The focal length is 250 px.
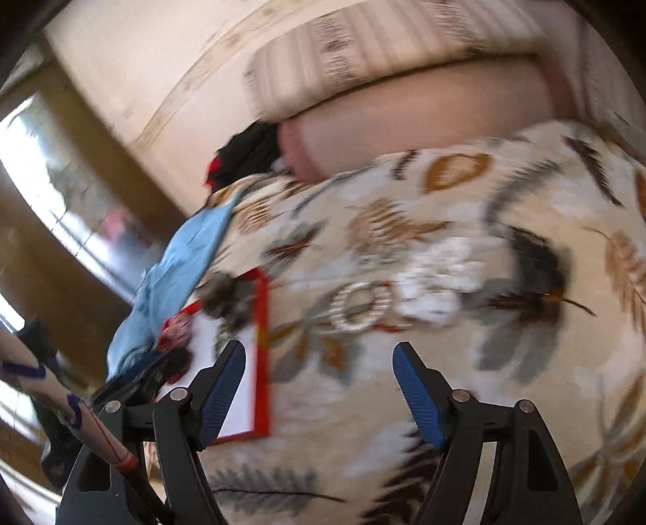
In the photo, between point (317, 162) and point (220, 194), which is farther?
point (220, 194)

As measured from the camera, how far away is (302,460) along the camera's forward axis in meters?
0.19

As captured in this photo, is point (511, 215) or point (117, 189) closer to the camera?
point (511, 215)

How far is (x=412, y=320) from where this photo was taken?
0.24 metres

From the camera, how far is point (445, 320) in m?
0.22

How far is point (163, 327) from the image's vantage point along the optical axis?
44.2cm

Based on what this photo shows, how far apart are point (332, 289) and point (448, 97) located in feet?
1.55

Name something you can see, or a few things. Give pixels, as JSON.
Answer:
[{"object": "pearl bracelet", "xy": [359, 307]}, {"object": "patterned sleeve", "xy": [61, 404]}]

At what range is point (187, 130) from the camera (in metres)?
0.89

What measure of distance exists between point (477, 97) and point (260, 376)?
63.8 centimetres

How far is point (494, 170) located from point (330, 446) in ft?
1.45

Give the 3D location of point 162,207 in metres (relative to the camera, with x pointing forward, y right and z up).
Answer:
(1.117, -0.855, 0.386)

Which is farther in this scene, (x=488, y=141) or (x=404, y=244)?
(x=488, y=141)

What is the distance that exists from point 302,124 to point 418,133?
29.0 cm

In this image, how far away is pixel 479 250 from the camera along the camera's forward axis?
0.795 ft

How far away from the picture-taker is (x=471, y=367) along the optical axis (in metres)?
0.18

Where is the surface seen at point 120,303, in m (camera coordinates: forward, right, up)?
(0.893, -0.940, -0.120)

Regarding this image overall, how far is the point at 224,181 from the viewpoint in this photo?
819 mm
